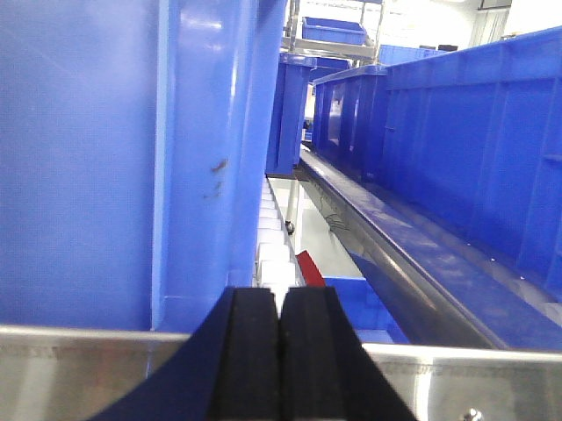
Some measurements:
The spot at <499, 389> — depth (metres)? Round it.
Approx. 0.18 metres.
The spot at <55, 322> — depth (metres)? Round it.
Approx. 0.21 metres.
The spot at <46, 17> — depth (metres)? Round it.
Approx. 0.17 metres.
